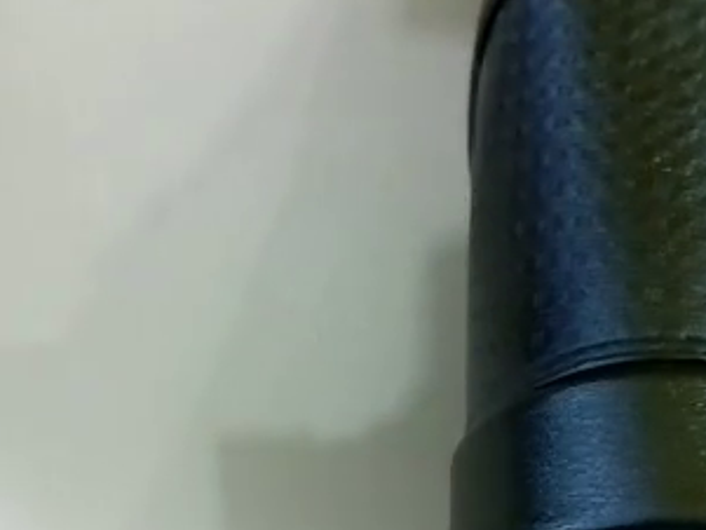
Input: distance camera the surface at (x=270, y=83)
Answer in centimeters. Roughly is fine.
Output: The camera is 19 cm from the surface at (x=270, y=83).
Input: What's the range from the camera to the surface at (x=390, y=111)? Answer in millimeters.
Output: It's roughly 185 mm from the lens.
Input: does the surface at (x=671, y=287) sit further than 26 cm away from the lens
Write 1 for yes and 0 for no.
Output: 0
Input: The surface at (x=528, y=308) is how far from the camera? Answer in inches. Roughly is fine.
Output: It's roughly 5 in from the lens.
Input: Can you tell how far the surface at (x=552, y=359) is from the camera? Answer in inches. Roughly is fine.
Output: About 5 in.
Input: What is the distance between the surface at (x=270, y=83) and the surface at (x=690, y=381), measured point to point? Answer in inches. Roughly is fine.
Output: It's about 4 in.
